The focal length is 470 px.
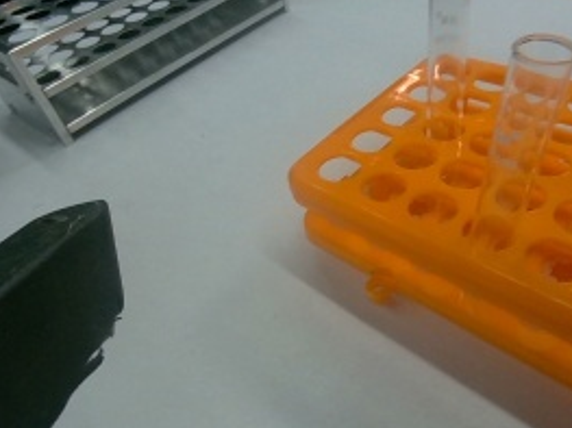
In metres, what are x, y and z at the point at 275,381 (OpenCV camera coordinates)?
(-0.004, 0.067, 0.188)

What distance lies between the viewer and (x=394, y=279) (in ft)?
0.61

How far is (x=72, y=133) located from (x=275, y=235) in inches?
8.06

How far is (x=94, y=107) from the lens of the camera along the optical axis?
35.9 cm

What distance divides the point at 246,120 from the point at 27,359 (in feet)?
0.92

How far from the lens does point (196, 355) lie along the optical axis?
8.06 inches

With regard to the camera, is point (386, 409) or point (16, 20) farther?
point (16, 20)

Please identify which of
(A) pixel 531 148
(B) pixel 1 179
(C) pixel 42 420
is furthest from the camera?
(B) pixel 1 179

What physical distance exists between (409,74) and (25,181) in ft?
0.85

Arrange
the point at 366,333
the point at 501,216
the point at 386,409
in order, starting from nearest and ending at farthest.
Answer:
the point at 501,216
the point at 386,409
the point at 366,333

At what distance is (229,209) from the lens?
0.880ft

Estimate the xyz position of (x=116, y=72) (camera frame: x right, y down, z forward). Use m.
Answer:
(-0.126, -0.106, 0.363)

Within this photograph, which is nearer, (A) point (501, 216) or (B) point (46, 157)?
(A) point (501, 216)

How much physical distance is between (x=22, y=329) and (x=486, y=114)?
196 millimetres

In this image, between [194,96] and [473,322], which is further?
[194,96]

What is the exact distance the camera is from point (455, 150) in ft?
0.63

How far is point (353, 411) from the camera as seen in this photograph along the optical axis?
17.3 cm

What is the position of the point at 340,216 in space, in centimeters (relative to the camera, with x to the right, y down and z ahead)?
(2.2, 0.1, 18.7)

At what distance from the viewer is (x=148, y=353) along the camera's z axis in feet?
0.69

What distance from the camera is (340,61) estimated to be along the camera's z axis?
36.6 centimetres

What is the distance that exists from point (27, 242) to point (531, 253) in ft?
0.47

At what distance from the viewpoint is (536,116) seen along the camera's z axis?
0.383 ft

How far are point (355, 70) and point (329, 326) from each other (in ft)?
0.72
